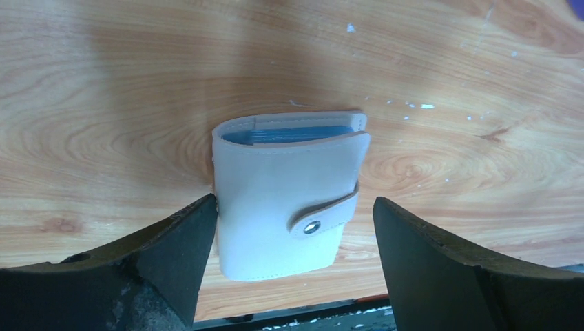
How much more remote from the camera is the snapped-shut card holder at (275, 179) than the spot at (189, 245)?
2.3cm

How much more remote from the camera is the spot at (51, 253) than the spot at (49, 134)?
3.6cm

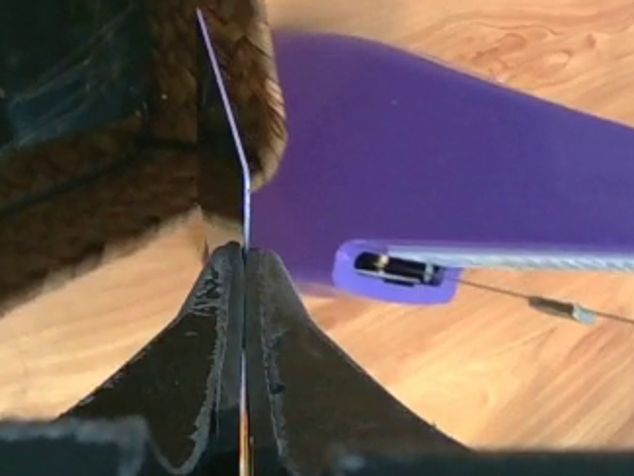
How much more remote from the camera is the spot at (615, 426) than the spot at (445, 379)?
17.1cm

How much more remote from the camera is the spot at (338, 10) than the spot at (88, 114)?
11.1cm

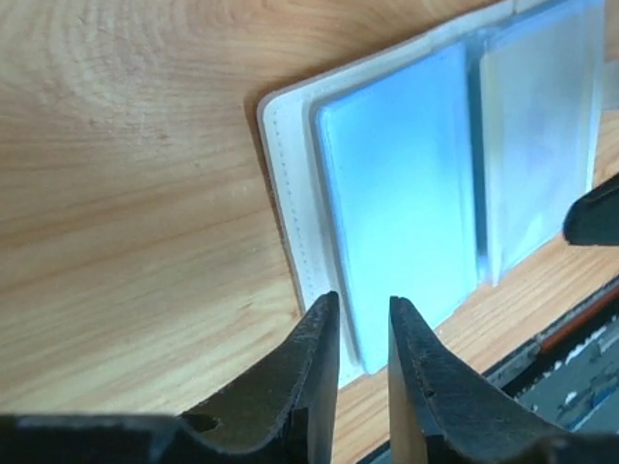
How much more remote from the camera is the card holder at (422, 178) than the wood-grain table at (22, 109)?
6.3cm

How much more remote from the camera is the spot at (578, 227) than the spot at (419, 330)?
4.8cm

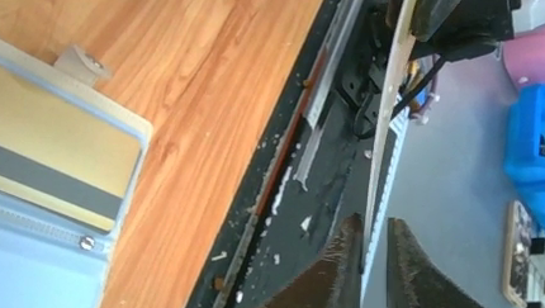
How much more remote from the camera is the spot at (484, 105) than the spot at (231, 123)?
35.2cm

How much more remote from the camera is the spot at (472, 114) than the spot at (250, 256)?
31.8cm

